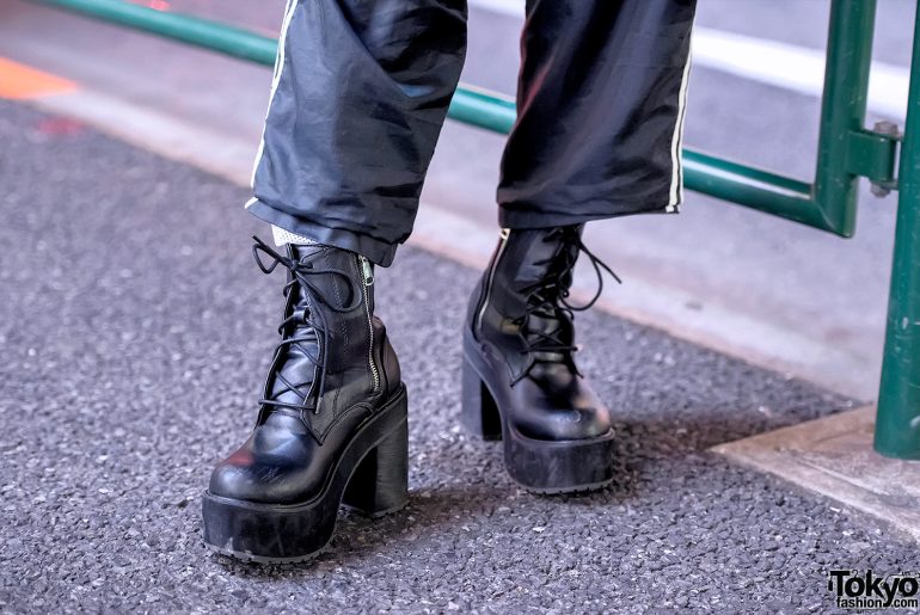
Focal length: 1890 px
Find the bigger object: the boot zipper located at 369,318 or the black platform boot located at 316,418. the black platform boot
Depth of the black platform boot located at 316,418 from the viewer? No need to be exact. 1.6 m
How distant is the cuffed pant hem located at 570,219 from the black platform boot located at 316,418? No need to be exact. 0.3 m
